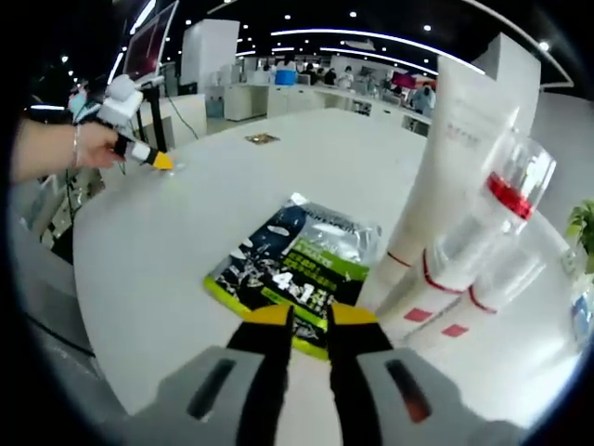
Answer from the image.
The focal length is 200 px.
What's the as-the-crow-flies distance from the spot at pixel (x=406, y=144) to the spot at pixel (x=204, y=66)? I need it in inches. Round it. 168 in.
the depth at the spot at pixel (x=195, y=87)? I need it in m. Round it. 2.90 m.
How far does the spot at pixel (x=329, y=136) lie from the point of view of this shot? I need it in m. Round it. 0.48 m.
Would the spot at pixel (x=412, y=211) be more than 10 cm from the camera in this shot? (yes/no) Yes.
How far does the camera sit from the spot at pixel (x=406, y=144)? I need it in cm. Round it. 56 cm.
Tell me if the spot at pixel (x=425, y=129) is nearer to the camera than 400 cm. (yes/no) Yes.
